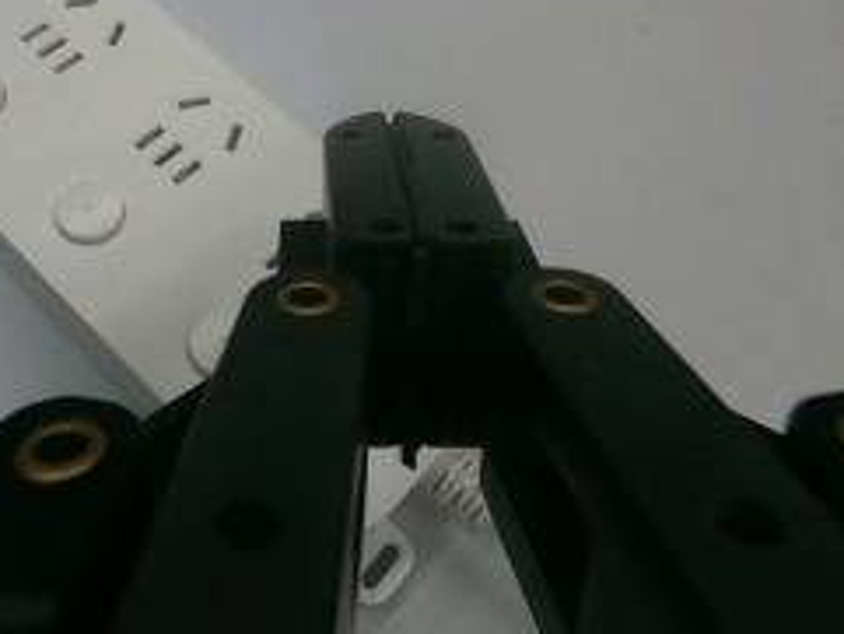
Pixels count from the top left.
[request] Depth of the power strip from the viewer?
[reply] Close to 17.0 centimetres.
[request] To pick up the round button at pixel [92, 204], how wide is it across?
[reply] 1.4 centimetres, roughly.
[request] i need the depth for the round button at pixel [92, 204]
[reply] Somewhere near 16.4 centimetres.
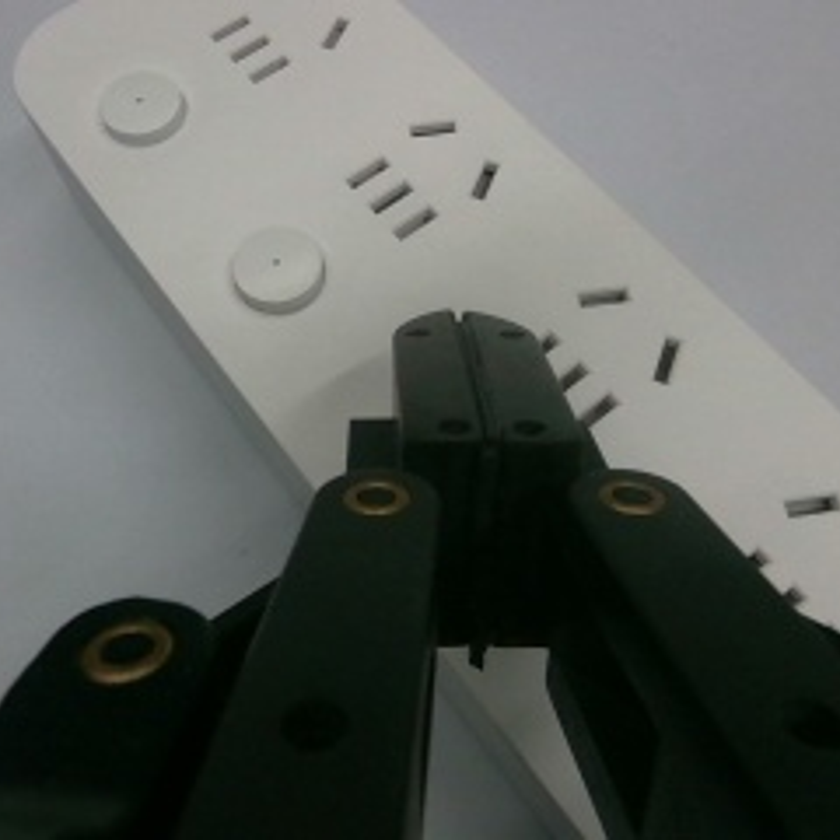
[request] Depth of the round button at pixel [278, 257] from the viewer?
[reply] Close to 11.7 centimetres.
[request] i need the depth for the power strip
[reply] Somewhere near 12.3 centimetres.
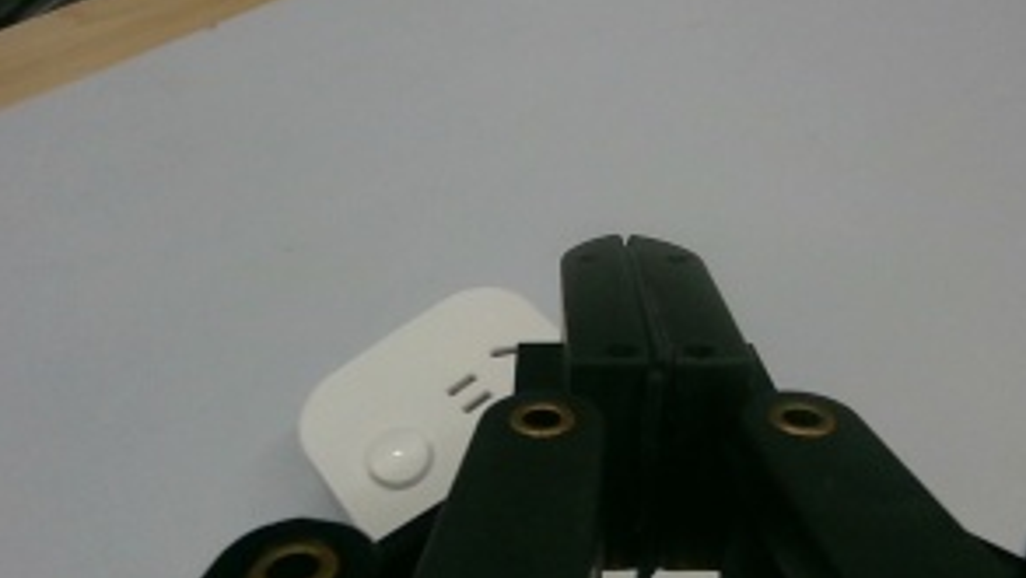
[request] Depth of the white power strip at pixel [393, 411] from the viewer?
[reply] Close to 18.0 centimetres.
[request] i need the depth for the round button at pixel [397, 457]
[reply] Somewhere near 17.2 centimetres.
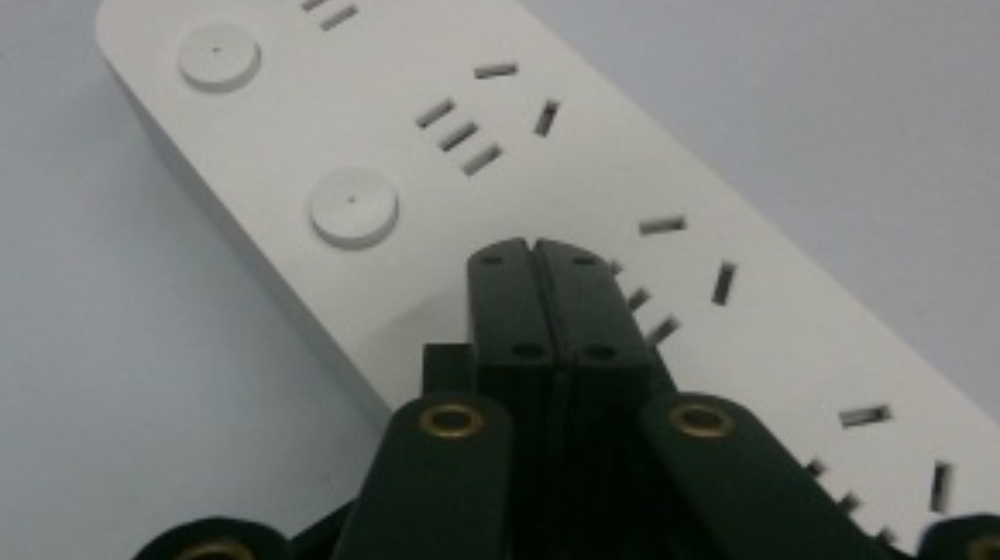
[request] Depth of the round button at pixel [218, 49] from the viewer?
[reply] Close to 13.3 centimetres.
[request] i need the depth for the power strip
[reply] Somewhere near 12.8 centimetres.
